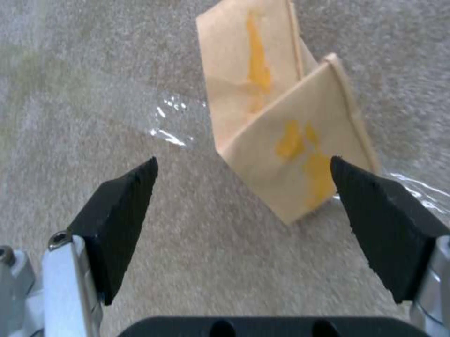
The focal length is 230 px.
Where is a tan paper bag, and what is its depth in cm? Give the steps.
Pixel: (281, 131)
Edge pixels: (212, 128), (346, 76)
Apparent size = √((346 − 212)² + (128 − 76)²) = 144 px
Actual size ≈ 8.6 cm
Depth = focal length × actual size ÷ apparent size = 230 × 8.6 ÷ 144 = 13.7 cm
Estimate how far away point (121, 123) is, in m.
0.28
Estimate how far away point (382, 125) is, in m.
0.19
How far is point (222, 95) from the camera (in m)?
0.16
